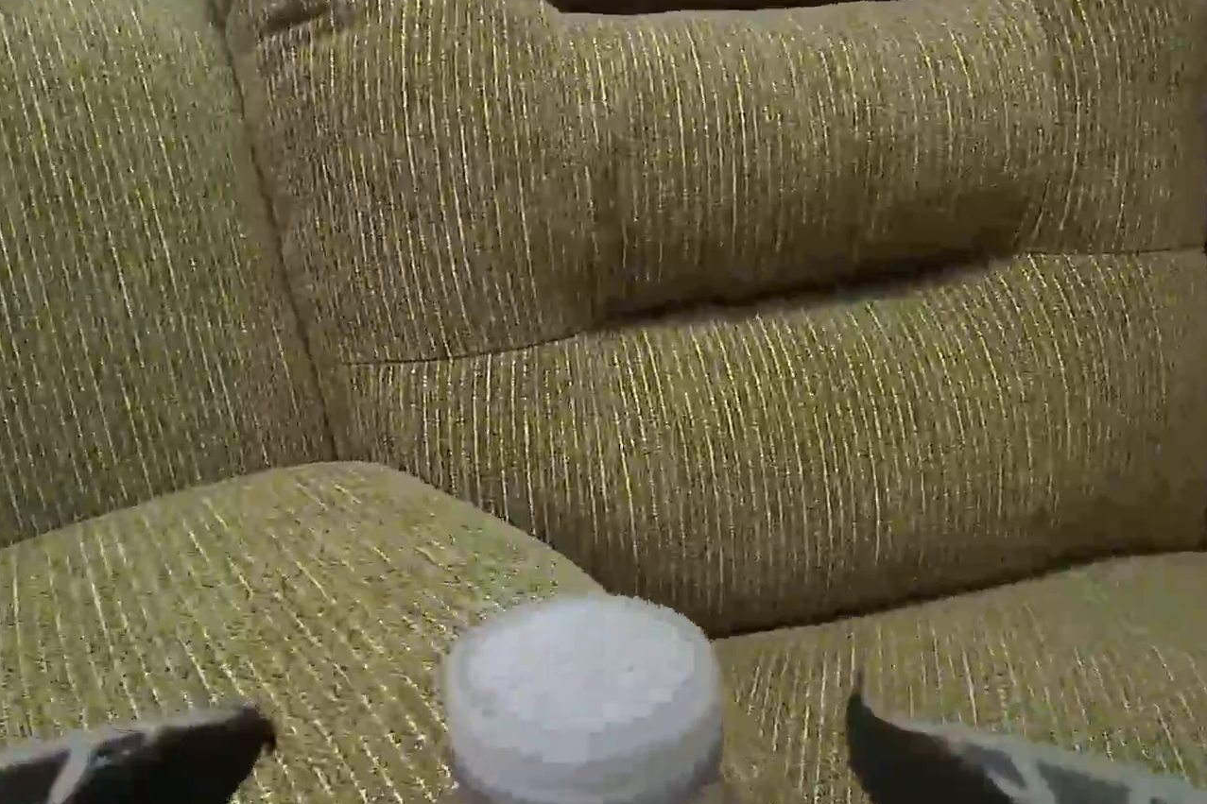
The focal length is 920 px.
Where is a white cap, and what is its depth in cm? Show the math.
Location: (587, 701)
Edge pixels: (449, 730), (722, 698)
Apparent span = sqrt((722 - 449)^2 + (730 - 698)^2) = 275 px
Physical span ≈ 2.7 cm
Distance from the camera = focal length * physical span / apparent span = 920 * 2.7 / 275 = 9.0 cm
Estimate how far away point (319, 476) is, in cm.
48.6
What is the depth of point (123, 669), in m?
0.30
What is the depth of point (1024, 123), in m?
0.56
